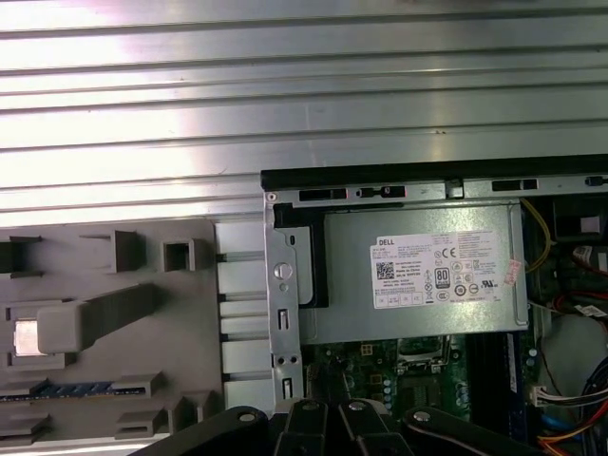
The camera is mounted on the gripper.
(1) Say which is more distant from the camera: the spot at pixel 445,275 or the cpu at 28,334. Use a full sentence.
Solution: Of the spot at pixel 445,275 and the cpu at 28,334, the camera is farther from the cpu at 28,334.
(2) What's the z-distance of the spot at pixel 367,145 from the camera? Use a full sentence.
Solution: The z-distance from the camera to the spot at pixel 367,145 is 38.7 cm.
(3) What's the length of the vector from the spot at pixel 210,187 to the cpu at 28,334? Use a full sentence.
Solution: The distance from the spot at pixel 210,187 to the cpu at 28,334 is 22.2 cm.
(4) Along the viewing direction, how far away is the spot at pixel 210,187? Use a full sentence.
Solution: The scene depth at the spot at pixel 210,187 is 38.3 cm.
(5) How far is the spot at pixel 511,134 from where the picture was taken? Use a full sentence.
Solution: Relative to the camera, the spot at pixel 511,134 sits at a depth of 38.9 cm.
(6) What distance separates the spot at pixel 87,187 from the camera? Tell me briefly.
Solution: The depth of the spot at pixel 87,187 is 38.1 cm.
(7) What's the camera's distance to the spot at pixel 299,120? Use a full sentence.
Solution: The spot at pixel 299,120 has a depth from the camera of 38.6 cm.
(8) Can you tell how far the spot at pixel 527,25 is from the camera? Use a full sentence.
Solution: From the lens, the spot at pixel 527,25 is about 39.2 cm away.
